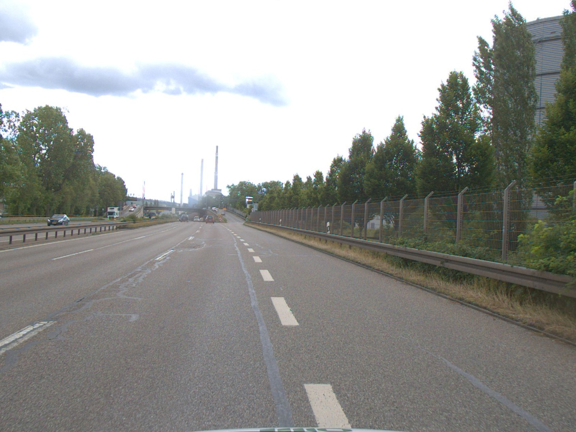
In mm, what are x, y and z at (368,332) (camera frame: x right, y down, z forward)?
(1081, 1487, 7813)

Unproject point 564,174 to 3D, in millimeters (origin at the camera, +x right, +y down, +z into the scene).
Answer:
(6974, -999, 14830)

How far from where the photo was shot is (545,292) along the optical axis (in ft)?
32.2

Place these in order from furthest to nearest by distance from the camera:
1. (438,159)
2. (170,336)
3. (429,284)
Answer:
(438,159) > (429,284) > (170,336)

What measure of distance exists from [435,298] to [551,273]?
274 cm

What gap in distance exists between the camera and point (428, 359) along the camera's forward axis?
643cm

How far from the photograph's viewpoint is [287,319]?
28.9ft

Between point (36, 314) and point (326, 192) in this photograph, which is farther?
point (326, 192)

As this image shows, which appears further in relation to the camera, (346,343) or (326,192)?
(326,192)

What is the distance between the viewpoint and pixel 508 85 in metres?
37.5

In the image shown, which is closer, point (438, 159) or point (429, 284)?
point (429, 284)

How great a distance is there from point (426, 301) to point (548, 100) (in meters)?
7.39

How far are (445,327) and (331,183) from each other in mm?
38181

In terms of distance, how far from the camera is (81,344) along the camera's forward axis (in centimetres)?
680

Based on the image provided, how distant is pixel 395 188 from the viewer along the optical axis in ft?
96.7

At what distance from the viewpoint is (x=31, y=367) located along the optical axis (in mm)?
5776

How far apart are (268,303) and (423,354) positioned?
4149 mm

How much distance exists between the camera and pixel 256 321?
341 inches

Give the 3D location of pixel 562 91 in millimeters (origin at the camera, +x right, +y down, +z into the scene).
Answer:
(7100, -3071, 15150)

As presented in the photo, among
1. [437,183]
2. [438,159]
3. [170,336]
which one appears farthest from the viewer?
[437,183]

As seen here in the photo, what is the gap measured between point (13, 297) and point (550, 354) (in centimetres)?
878

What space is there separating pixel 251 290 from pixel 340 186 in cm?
2669

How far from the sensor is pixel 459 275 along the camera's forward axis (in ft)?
42.8
